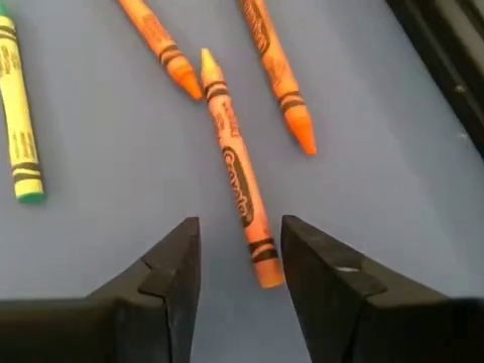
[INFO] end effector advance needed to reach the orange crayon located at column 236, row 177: 0.5 in
